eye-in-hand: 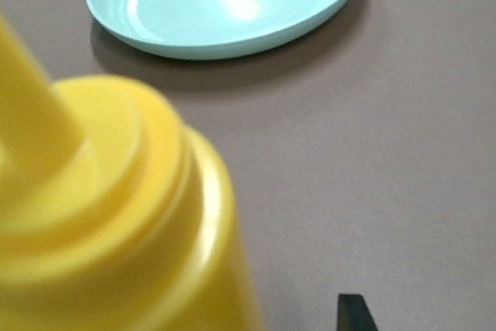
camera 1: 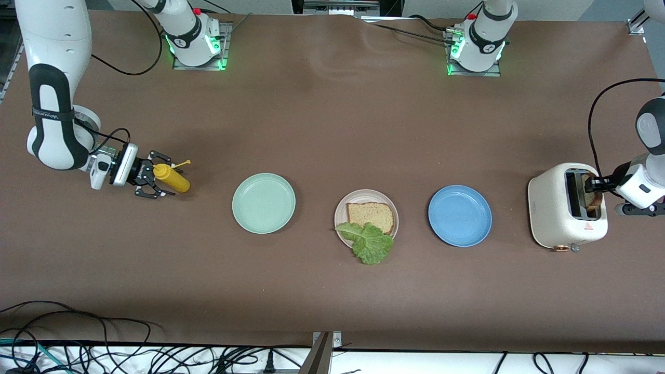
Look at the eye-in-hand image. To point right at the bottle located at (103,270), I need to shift 0.9 cm to the left and 5.2 cm up.
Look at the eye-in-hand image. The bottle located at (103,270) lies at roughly 6.6 cm from the camera.
